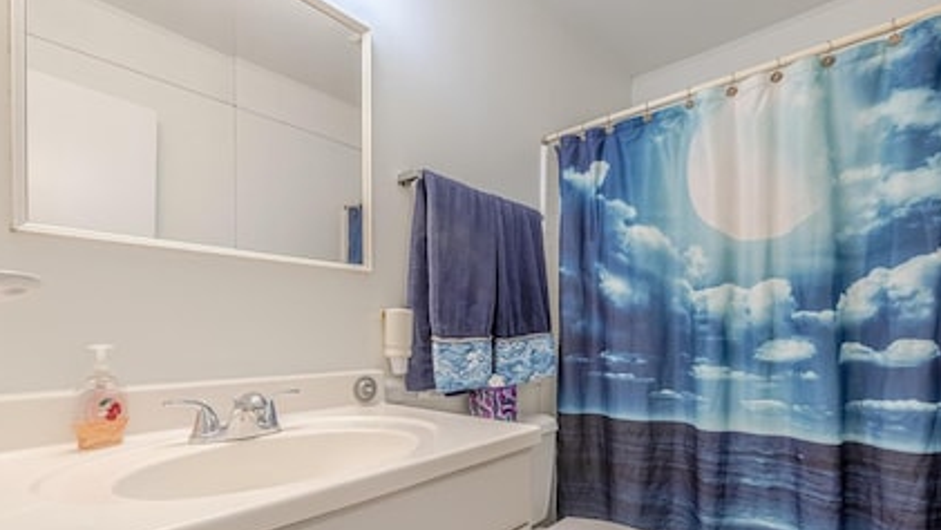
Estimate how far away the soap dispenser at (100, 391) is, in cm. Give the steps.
Endpoints: (99, 344), (99, 449)
Real span ≈ 16.0 cm
Span in the image = 449 - 344 = 105 px
Focal length ≈ 480 px
Distance from the camera = focal length · real span / span in the image = 480 · 16.0 / 105 = 73.1 cm
